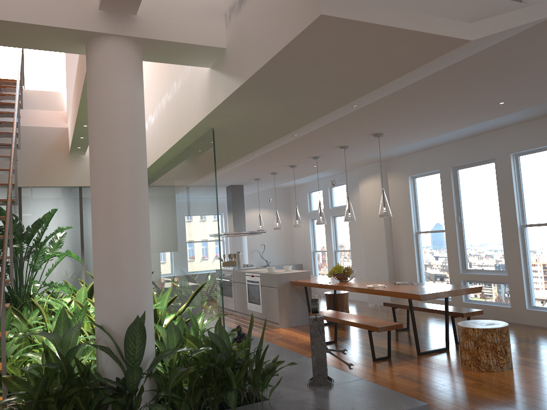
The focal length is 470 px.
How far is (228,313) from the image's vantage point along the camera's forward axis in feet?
30.2

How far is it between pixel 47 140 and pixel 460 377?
19.0 feet

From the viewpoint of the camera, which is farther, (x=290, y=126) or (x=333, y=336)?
(x=333, y=336)

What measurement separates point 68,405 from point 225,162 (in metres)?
3.40

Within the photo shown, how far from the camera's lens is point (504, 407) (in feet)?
11.5

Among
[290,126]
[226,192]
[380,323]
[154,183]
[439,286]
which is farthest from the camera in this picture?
[226,192]

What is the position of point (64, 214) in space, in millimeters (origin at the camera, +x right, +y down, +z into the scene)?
(-2883, 136, 6532)

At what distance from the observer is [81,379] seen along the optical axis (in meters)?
2.50

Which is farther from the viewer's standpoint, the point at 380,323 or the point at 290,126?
the point at 380,323

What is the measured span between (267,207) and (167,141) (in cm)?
774

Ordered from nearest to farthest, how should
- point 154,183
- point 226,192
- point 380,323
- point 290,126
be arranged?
point 290,126 < point 380,323 < point 154,183 < point 226,192

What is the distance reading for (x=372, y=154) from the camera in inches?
276

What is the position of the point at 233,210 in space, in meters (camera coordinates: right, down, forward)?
(-0.81, 0.11, 9.50)

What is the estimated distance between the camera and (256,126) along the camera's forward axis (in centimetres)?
383

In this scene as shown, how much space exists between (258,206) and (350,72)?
371 inches

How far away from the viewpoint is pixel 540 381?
4025 mm

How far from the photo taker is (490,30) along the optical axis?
7.96 ft

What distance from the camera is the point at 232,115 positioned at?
3.44 metres

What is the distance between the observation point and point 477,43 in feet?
8.59

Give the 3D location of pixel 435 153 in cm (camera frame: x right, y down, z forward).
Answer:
(267, -85, 782)

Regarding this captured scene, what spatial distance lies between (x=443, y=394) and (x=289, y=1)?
10.7 ft

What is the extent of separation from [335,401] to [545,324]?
464cm

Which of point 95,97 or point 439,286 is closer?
point 95,97
